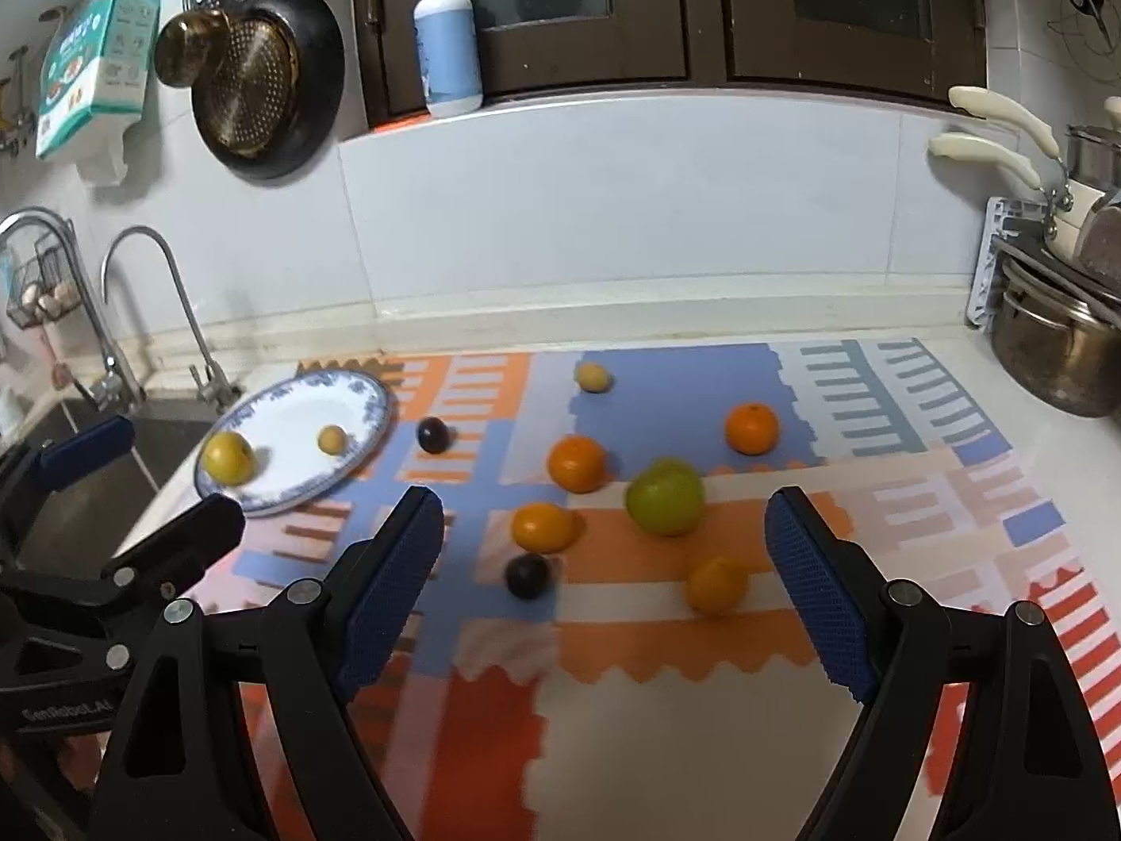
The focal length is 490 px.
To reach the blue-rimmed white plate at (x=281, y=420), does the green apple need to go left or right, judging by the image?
Left.
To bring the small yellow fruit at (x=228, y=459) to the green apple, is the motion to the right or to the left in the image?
Right.
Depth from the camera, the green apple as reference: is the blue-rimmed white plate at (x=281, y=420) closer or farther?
Farther.
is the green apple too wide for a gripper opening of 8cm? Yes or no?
No.
